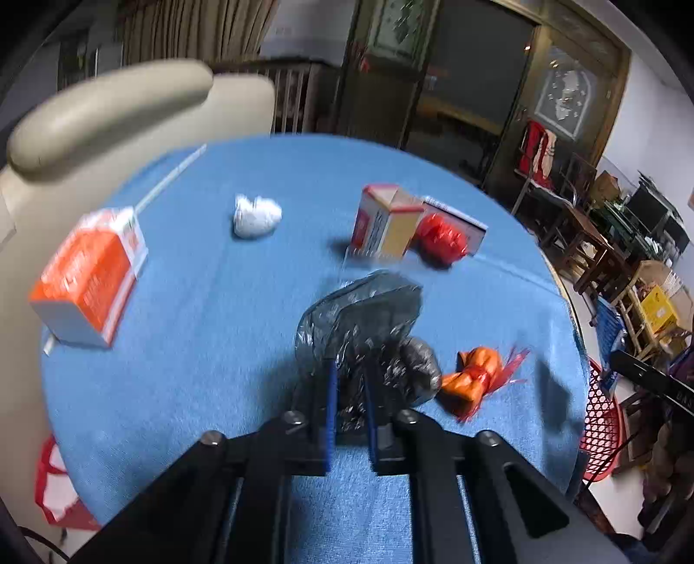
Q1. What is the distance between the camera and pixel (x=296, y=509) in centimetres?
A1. Roughly 13 centimetres.

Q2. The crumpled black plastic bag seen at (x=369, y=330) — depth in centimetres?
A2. The depth is 14 centimetres.

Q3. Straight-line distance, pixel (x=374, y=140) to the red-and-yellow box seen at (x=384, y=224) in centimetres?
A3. Around 214 centimetres, point to point.

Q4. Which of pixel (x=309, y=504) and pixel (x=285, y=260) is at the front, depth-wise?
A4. It's pixel (x=309, y=504).

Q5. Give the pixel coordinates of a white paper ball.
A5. (x=256, y=215)

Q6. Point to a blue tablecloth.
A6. (x=208, y=330)

